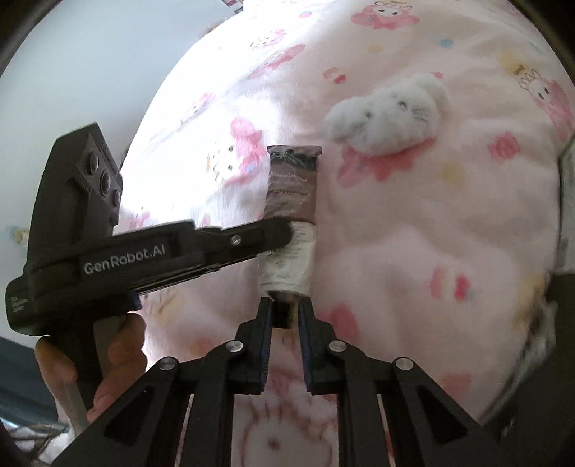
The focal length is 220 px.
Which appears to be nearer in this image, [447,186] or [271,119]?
[447,186]

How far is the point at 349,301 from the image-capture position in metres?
0.131

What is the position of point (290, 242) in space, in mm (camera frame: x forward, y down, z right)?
(131, -1, 3)

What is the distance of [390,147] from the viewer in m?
0.132

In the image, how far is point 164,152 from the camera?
0.298 metres

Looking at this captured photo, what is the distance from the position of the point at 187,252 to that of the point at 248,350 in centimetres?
4.7

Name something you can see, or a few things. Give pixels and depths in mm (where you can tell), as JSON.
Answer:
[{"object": "white plush cat", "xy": [388, 114], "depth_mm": 115}, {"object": "tube", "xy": [293, 186]}]

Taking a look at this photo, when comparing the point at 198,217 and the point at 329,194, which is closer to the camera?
the point at 329,194

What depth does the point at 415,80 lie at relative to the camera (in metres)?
0.106

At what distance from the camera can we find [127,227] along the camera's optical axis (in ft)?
1.070

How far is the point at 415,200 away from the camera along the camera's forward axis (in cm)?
12.1

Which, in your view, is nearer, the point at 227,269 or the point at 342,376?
the point at 342,376

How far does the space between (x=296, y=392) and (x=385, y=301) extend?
0.088 metres

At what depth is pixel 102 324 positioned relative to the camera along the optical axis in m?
0.081

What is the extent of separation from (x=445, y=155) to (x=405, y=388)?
0.139 metres

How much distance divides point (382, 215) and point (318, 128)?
99 mm

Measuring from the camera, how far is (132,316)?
104mm

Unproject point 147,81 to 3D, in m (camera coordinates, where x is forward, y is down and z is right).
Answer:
(1.173, -1.334, -1.122)
